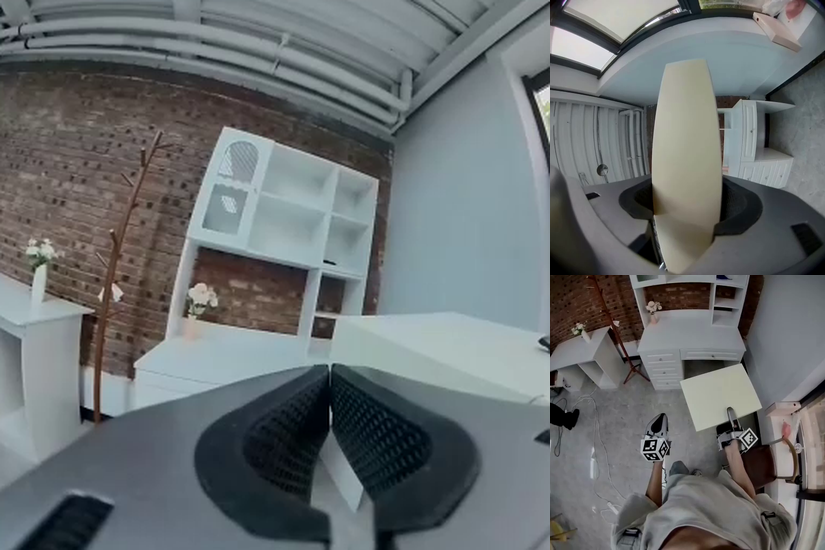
From the viewpoint of this photo, the spot at pixel <376, 417> is 7 centimetres away.
The spot at pixel <467, 173> has a depth from the camera of 95 centimetres.
A straight line from the spot at pixel <296, 146> to the spot at pixel <297, 325> would be 134 centimetres long.
